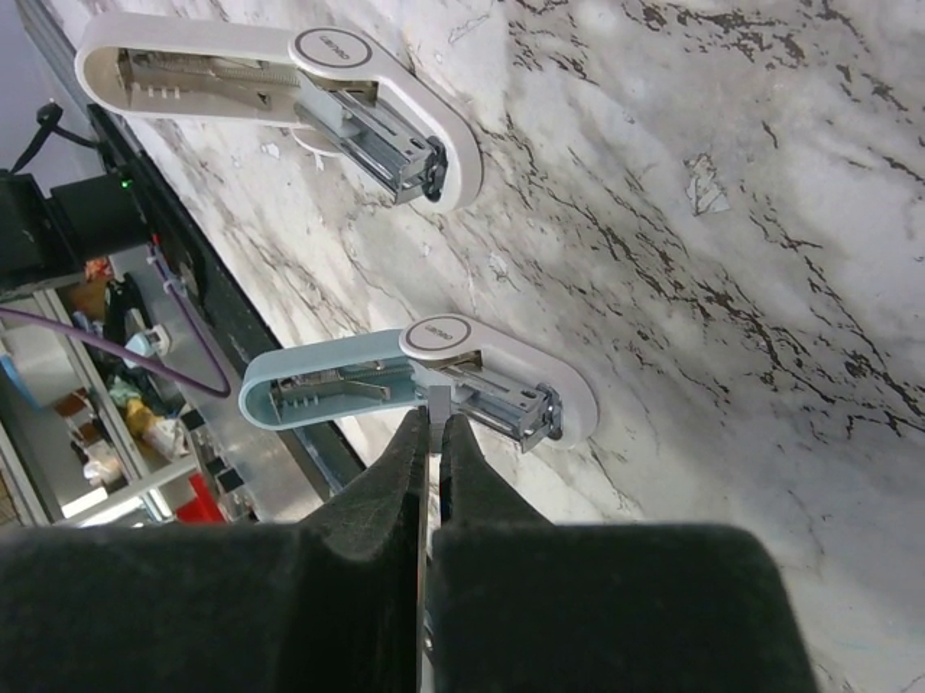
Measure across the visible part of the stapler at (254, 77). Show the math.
Physical size ≈ 10.6 cm
Opposite edges: (90, 24), (478, 150)
Size in the image = √((478 - 90)² + (150 - 24)²) = 408 px
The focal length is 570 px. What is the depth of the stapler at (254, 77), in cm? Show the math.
Distance = focal length · physical size / size in the image = 570 · 10.6 / 408 = 14.8 cm
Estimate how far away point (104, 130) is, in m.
0.480
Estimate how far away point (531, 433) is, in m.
0.160
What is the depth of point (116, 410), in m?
2.058
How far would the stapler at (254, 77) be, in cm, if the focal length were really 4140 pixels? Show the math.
Distance = focal length · physical size / size in the image = 4140 · 10.6 / 408 = 107.6 cm
